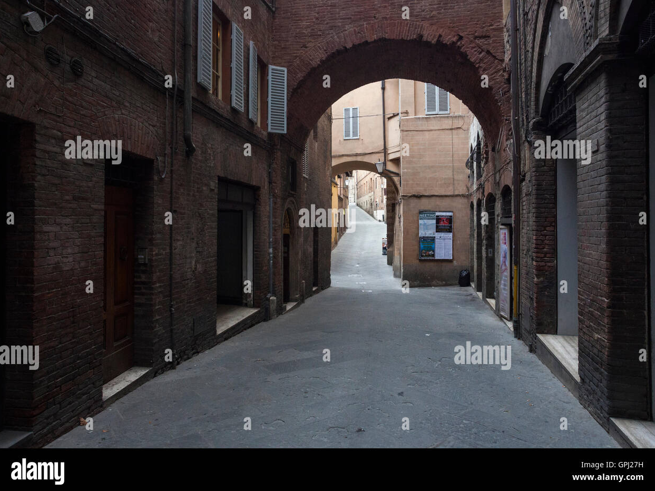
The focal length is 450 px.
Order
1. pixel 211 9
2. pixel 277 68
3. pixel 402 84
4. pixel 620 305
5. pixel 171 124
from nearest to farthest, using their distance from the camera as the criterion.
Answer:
pixel 620 305
pixel 171 124
pixel 211 9
pixel 277 68
pixel 402 84

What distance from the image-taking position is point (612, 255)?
169 inches

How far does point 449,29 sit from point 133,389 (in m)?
9.80

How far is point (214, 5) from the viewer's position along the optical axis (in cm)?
792

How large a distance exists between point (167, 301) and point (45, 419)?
248 centimetres

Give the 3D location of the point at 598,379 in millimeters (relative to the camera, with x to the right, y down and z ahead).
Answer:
(2717, 1345, 4567)

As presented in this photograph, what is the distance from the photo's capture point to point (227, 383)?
594cm

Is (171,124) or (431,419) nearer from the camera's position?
(431,419)

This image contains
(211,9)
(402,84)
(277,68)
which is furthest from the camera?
(402,84)

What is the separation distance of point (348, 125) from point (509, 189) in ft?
47.7

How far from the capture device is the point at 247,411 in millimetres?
4922

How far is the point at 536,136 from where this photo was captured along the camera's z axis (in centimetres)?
740

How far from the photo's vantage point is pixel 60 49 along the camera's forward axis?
4.26 meters

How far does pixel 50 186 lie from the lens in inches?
164

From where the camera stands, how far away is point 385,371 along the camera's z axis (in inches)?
254

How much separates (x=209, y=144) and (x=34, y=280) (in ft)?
13.9

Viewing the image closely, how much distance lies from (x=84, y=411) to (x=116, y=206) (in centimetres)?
243

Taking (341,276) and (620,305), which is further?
(341,276)

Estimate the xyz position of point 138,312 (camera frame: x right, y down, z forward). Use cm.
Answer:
(-251, 89, 606)

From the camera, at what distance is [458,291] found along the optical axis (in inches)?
664

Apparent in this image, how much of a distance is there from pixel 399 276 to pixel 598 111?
1700 cm

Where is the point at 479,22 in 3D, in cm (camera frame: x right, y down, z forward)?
(346, -506, 1031)

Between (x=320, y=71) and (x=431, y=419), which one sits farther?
(x=320, y=71)
